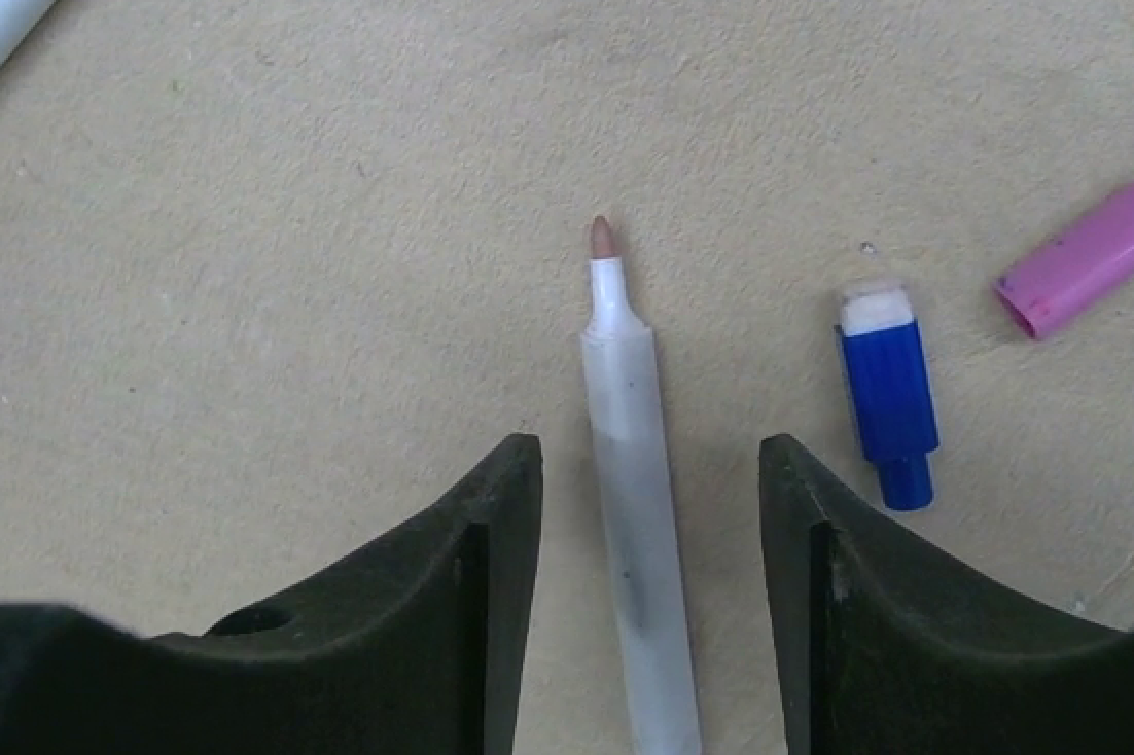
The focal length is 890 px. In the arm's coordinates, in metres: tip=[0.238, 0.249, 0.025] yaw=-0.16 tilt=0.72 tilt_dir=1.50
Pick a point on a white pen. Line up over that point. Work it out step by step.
White pen: at (620, 369)
Spot straight below the gripper: (654, 436)
Offset right in the picture ~ -0.005 m
Offset up in the picture ~ 0.012 m
Picture right, in the arm's axes = (cos(yaw), sin(yaw)) = (cos(-0.16), sin(-0.16)) = (0.987, -0.159)
Picture up, in the arm's axes = (-sin(yaw), cos(yaw)) = (0.159, 0.987)
Move = offset right * picture right + offset up * picture up = -0.005 * (0.987, -0.159) + 0.012 * (0.159, 0.987) = (-0.003, 0.013) m
Target = tip + move = (0.238, 0.249) + (-0.003, 0.013) = (0.235, 0.262) m
Distance to move = sqrt((-0.003)**2 + 0.013**2) = 0.013 m
Lined up before moving (within 0.02 m)? 0.013 < 0.02, so yes
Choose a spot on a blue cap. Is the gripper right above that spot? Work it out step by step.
Blue cap: at (881, 356)
Spot straight below the gripper: (654, 436)
Offset right in the picture ~ 0.039 m
Offset up in the picture ~ 0.016 m
Picture right, in the arm's axes = (cos(yaw), sin(yaw)) = (cos(-0.16), sin(-0.16)) = (0.987, -0.159)
Picture up, in the arm's axes = (-sin(yaw), cos(yaw)) = (0.159, 0.987)
Move = offset right * picture right + offset up * picture up = 0.039 * (0.987, -0.159) + 0.016 * (0.159, 0.987) = (0.041, 0.010) m
Target = tip + move = (0.238, 0.249) + (0.041, 0.010) = (0.279, 0.259) m
Distance to move = sqrt(0.041**2 + 0.010**2) = 0.042 m
Lined up (within 0.02 m)? 0.042 >= 0.02, so no
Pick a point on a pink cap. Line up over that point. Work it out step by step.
Pink cap: at (1069, 274)
Spot straight below the gripper: (654, 436)
Offset right in the picture ~ 0.069 m
Offset up in the picture ~ 0.029 m
Picture right, in the arm's axes = (cos(yaw), sin(yaw)) = (cos(-0.16), sin(-0.16)) = (0.987, -0.159)
Picture up, in the arm's axes = (-sin(yaw), cos(yaw)) = (0.159, 0.987)
Move = offset right * picture right + offset up * picture up = 0.069 * (0.987, -0.159) + 0.029 * (0.159, 0.987) = (0.073, 0.018) m
Target = tip + move = (0.238, 0.249) + (0.073, 0.018) = (0.311, 0.267) m
Distance to move = sqrt(0.073**2 + 0.018**2) = 0.075 m
Lined up before moving (within 0.02 m)? 0.075 >= 0.02, so no
